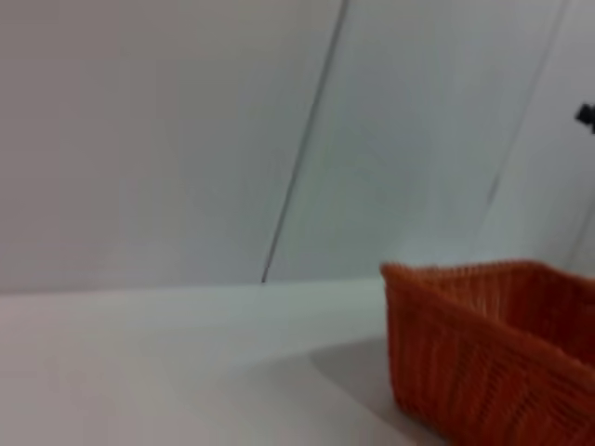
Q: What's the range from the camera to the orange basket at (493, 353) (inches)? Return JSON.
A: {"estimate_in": 13.1}
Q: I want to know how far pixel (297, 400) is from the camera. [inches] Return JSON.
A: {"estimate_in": 15.1}
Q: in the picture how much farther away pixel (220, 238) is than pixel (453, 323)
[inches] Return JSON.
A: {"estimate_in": 6.0}
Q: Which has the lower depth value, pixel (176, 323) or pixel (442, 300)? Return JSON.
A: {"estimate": "pixel (442, 300)"}
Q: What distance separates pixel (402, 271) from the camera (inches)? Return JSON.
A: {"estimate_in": 15.0}
